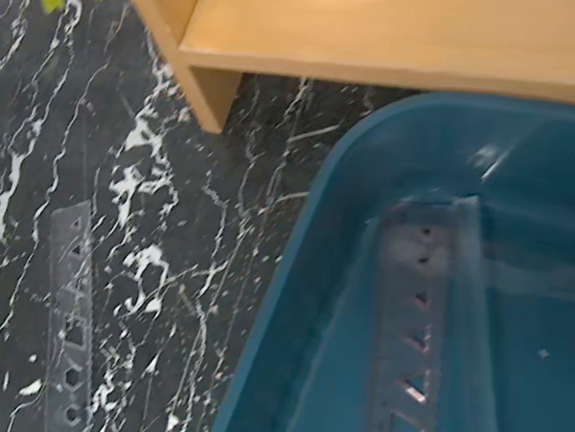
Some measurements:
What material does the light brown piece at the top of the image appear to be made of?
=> It appears to be made of wood.
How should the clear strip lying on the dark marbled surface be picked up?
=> Gently, by its long edges.
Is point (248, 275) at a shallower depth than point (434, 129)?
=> Nope
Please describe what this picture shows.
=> The picture shows a blue bin with a transparent strip with cut-out shapes inside it, a similar strip on a dark marbled surface to the left, and part of a light brown wooden structure at the top.
